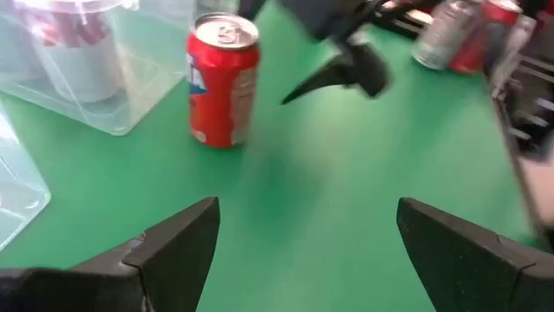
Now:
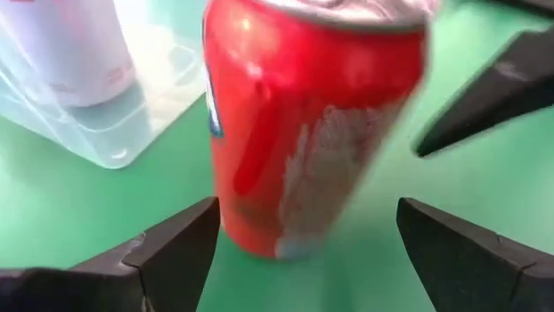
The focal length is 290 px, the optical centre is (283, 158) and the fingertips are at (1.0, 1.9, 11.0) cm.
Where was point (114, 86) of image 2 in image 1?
[111, 89]
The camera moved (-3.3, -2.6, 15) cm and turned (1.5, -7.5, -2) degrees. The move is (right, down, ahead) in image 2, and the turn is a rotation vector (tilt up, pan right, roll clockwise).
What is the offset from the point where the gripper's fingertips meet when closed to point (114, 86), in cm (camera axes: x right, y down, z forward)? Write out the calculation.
Same point in image 1: (111, 89)
Lens distortion: small
Without the rotation = (111, 89) rotated by (-1.5, 7.5, 2) degrees = (162, 96)
Disparity in x = 162 − 114 = 48 px
Pixels from centre = 162 − 283 = -121 px
Depth = (focal length × move right − pixels from centre × move ahead) ÷ disparity = (290 × (-3.3) − (-121) × 15) ÷ 48 = (-957 − (-1815)) ÷ 48 = 858 ÷ 48 = 17.9 cm
Right of the camera ≈ -10.6 cm
Down from the camera ≈ -4.6 cm
From the fingertips = (right, down, depth) − fingertips = (-10.6, -4.6, 17.9) − (1.0, 1.9, 11.0) = (-11.6, -6.5, 6.9) cm
Would closing now pinch that exact spot? no
